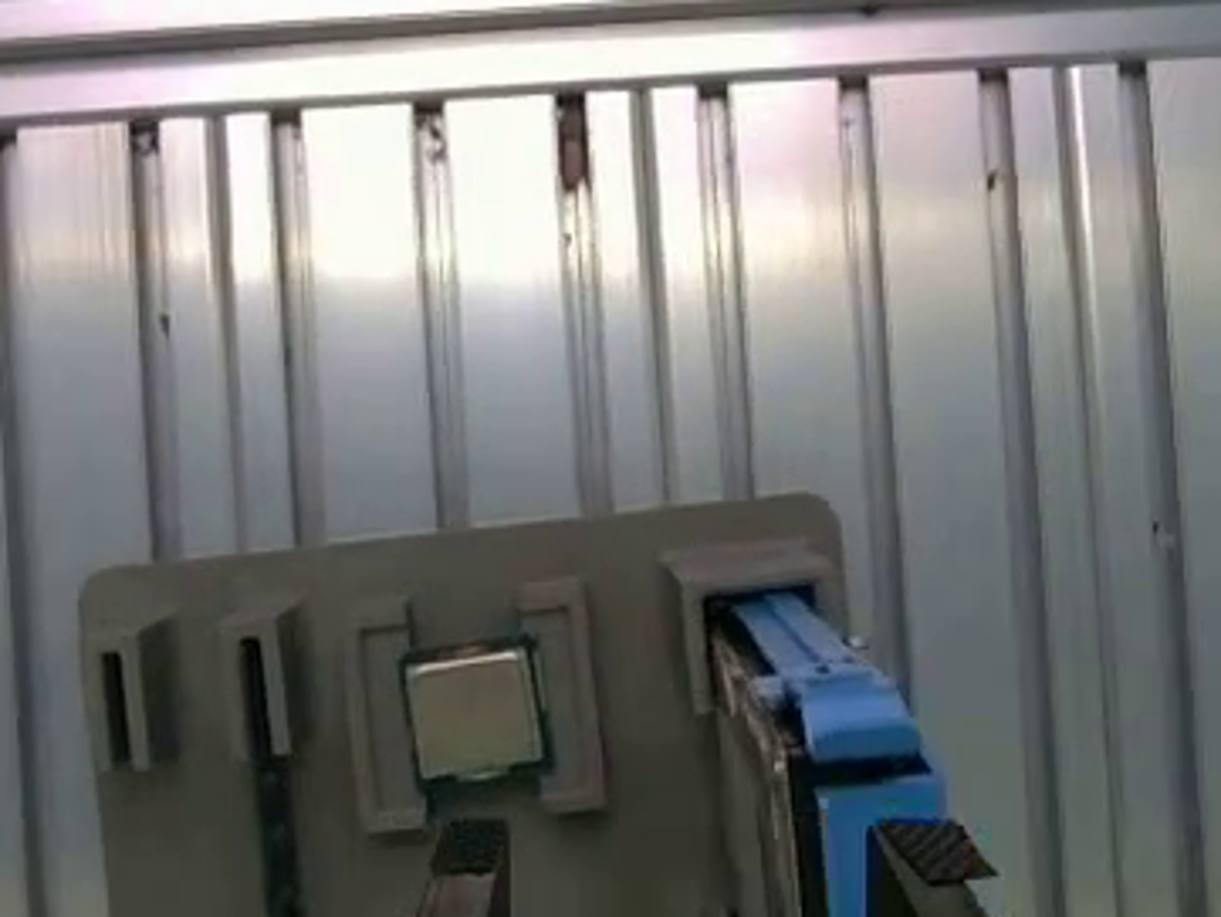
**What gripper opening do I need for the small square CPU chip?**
3.4 centimetres

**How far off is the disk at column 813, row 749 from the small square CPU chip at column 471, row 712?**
15.9 centimetres

